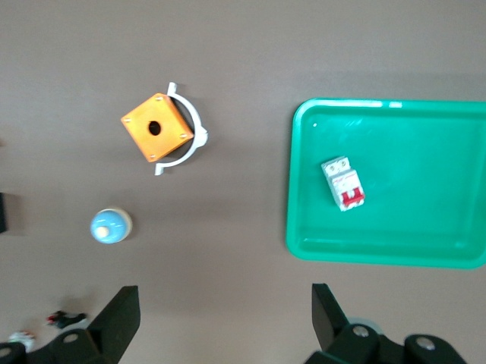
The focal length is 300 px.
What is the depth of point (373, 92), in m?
0.455
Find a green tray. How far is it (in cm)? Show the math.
Location: (415, 153)
Opposite edges: (385, 263), (389, 100)
Size in pixels = sqrt((389 - 385)^2 + (263 - 100)^2) = 163 px
True size ≈ 26.1 cm
Depth = focal length * true size / size in pixels = 300 * 26.1 / 163 = 48.0 cm
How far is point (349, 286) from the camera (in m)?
0.524
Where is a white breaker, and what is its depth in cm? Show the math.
Location: (345, 185)
Opposite edges: (335, 159), (353, 206)
Size in pixels = sqrt((353 - 335)^2 + (206 - 159)^2) = 50 px
True size ≈ 7.6 cm
Depth = focal length * true size / size in pixels = 300 * 7.6 / 50 = 45.6 cm
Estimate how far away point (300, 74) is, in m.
0.458
